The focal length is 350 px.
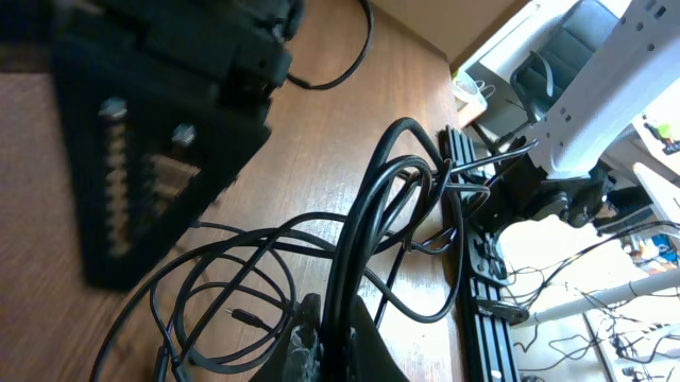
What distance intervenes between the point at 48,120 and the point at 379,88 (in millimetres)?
467

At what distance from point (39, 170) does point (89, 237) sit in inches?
8.40

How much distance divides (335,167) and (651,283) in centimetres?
139.8

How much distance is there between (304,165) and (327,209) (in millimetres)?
62

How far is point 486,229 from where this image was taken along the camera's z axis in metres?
0.477

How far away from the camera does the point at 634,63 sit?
270mm

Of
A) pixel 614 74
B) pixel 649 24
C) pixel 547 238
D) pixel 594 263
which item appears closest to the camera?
pixel 649 24

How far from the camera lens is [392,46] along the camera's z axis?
734mm

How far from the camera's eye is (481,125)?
8.107 ft

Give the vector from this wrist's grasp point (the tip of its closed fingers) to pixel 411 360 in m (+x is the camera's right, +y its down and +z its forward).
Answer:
(0.073, 0.137, 0.253)

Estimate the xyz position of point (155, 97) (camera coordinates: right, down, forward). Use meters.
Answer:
(-0.058, -0.030, 0.107)

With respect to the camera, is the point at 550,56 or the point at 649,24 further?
the point at 550,56

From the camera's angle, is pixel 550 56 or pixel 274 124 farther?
pixel 550 56

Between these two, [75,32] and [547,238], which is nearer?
[75,32]

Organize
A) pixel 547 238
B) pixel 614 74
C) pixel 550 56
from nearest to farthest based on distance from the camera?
pixel 614 74 < pixel 550 56 < pixel 547 238

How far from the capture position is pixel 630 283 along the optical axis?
127.0 centimetres

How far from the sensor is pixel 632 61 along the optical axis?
27.1 centimetres

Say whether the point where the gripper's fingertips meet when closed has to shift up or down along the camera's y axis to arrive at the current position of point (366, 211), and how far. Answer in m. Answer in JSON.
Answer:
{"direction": "up", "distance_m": 0.029}

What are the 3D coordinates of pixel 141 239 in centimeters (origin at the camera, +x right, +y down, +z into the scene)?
(-7.0, 1.7, 12.1)

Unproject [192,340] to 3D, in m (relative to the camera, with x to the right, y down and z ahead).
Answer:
(-0.107, 0.107, 0.247)

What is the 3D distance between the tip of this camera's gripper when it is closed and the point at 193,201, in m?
0.065

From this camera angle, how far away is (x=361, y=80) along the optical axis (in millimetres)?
591

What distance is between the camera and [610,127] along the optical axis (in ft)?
1.063

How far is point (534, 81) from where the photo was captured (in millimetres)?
2105

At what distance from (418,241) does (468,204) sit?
0.105m

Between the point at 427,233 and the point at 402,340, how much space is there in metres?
0.156

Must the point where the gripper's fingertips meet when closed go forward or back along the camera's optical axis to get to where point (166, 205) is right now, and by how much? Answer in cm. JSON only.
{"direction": "forward", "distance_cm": 2.6}
